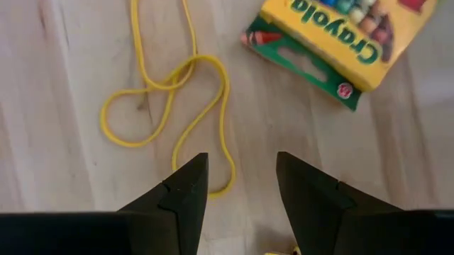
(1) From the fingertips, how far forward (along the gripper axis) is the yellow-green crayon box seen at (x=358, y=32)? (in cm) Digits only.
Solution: 2.6
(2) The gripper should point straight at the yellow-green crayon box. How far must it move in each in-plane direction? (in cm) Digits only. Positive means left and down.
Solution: [-5.4, -6.0]
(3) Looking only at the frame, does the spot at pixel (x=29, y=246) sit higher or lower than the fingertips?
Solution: lower
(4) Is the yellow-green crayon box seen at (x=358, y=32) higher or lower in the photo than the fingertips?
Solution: higher
